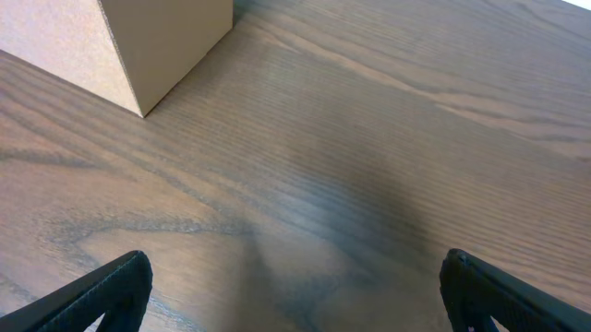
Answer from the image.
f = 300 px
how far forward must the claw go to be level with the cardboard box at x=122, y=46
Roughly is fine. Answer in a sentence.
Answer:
The forward distance from the fingertips along the gripper's pointing direction to the cardboard box at x=122, y=46 is 11 centimeters.
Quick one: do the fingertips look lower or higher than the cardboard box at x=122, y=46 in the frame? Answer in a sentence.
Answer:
In the frame, the fingertips appear lower than the cardboard box at x=122, y=46.
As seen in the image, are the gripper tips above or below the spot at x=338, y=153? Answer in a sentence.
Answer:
The gripper tips appear below the spot at x=338, y=153 in the image.
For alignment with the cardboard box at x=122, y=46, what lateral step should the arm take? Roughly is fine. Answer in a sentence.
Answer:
Measured sideways from the fingers, the position of the cardboard box at x=122, y=46 is 10 centimeters left.
